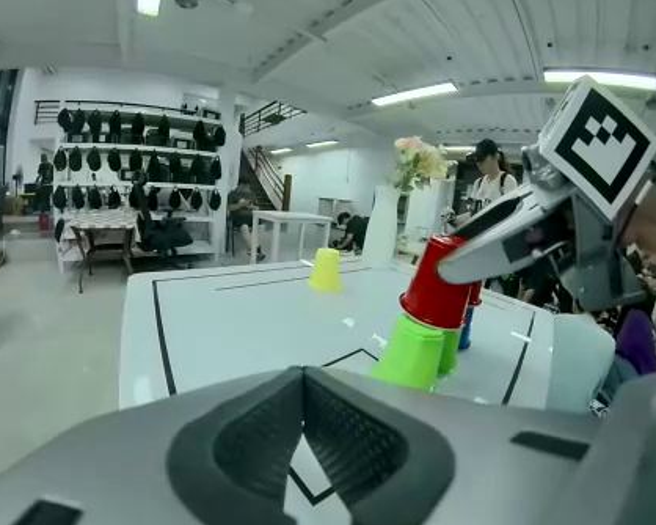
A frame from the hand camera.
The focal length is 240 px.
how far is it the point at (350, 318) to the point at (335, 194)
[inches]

197.8 inches

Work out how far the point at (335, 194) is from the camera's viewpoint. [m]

5.140 meters

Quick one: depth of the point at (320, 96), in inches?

148.6 inches

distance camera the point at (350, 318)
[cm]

38.2 centimeters

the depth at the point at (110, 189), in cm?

189.5 centimeters

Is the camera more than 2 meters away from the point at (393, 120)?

yes

